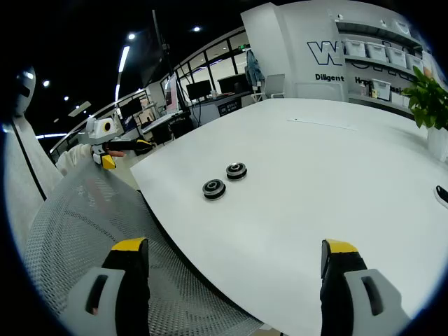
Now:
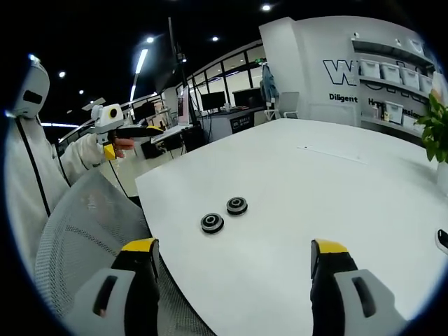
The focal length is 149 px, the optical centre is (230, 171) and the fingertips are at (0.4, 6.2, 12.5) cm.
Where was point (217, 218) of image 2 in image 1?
[218, 183]
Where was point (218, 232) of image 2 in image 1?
[220, 196]
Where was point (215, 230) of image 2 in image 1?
[217, 195]
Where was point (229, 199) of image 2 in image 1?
[228, 165]
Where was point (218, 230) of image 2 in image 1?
[220, 195]
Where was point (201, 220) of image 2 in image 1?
[203, 187]
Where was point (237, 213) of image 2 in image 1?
[237, 177]
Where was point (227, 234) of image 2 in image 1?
[229, 198]
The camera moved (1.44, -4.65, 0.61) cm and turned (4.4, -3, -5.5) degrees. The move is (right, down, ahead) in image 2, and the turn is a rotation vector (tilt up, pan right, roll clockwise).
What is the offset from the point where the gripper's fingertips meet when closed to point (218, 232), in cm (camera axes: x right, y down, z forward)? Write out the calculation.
In image 1: (220, 196)
Lens distortion: too large to triangulate
Estimated depth ≈ 26.2 cm
Right of the camera ≈ -2.4 cm
Down from the camera ≈ 11.4 cm
From the fingertips = (right, down, depth) - fingertips = (-2.4, 11.4, 26.2) - (0.4, 6.2, 12.5) = (-2.8, 5.2, 13.7) cm
Between the fingers? no
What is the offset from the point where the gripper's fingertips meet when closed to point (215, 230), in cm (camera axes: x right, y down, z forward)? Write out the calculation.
In image 1: (217, 195)
Lens distortion: too large to triangulate
Estimated depth ≈ 25.4 cm
Right of the camera ≈ -2.8 cm
Down from the camera ≈ 10.7 cm
From the fingertips = (right, down, depth) - fingertips = (-2.8, 10.7, 25.4) - (0.4, 6.2, 12.5) = (-3.2, 4.5, 12.9) cm
Between the fingers? no
